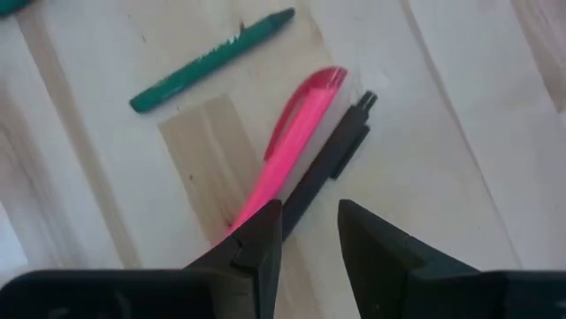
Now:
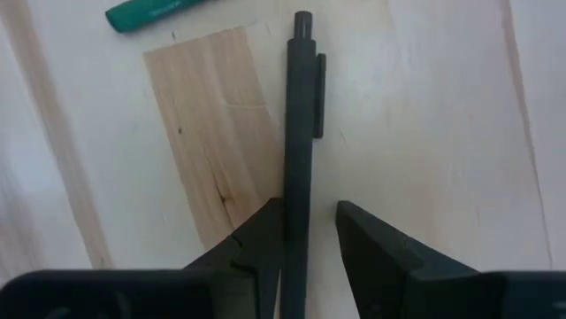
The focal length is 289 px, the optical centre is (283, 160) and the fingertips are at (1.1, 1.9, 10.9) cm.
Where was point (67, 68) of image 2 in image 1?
[108, 142]
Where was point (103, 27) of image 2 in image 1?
[127, 111]
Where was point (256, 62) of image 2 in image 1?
[241, 116]
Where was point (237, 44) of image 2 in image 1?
[224, 106]
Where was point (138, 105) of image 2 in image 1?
[158, 161]
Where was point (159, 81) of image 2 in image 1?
[171, 142]
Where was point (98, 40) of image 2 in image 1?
[124, 120]
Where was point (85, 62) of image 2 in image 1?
[119, 136]
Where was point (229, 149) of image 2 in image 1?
[229, 187]
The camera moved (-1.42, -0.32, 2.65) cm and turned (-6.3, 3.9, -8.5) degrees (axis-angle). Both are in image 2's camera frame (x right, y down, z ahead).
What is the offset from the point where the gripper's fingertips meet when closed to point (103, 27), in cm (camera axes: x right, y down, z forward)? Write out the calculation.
Match in image 1: (127, 111)
Lens distortion: small
With the camera's turn undone = (127, 111) rotated by (6.3, -3.9, 8.5) degrees = (108, 49)
Parallax in y = 49 - 27 = 22 px
Pixels from centre = 49 - 160 = -111 px
Depth = (focal length · move down - pixels from centre · move ahead) / parallax = (289 · (-0.32) - (-111) · 2.65) / 22 = (-92.48 - (-294.15)) / 22 = 201.67 / 22 = 9.2 cm
Right of the camera = (x - centre x) · depth / focal length = (103 - 283) · 9.2 / 289 = -5.7 cm
Down from the camera = (y - centre y) · depth / focal length = (27 - 160) · 9.2 / 289 = -4.2 cm
Offset = (right, down, depth) - fingertips = (-5.7, -4.2, 9.2) - (1.1, 1.9, 10.9) = (-6.8, -6.1, -1.7) cm
Is that point where the fingertips would close? no
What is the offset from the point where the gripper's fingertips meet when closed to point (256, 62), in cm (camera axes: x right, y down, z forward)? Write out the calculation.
Match in image 1: (241, 116)
Lens distortion: small
With the camera's turn undone = (241, 116) rotated by (6.3, -3.9, 8.5) degrees = (229, 75)
Parallax in x = 229 - 256 = -27 px
Pixels from centre = 229 - 283 = -54 px
Depth = (focal length · move right - pixels from centre · move ahead) / parallax = (289 · (-1.42) - (-54) · 2.65) / (-27) = (-410.38 - (-143.1)) / (-27) = -267.28 / (-27) = 9.9 cm
Right of the camera = (x - centre x) · depth / focal length = (256 - 283) · 9.9 / 289 = -0.9 cm
Down from the camera = (y - centre y) · depth / focal length = (62 - 160) · 9.9 / 289 = -3.4 cm
Offset = (right, down, depth) - fingertips = (-0.9, -3.4, 9.9) - (1.1, 1.9, 10.9) = (-2.0, -5.3, -1.0) cm
Is that point where the fingertips would close? no
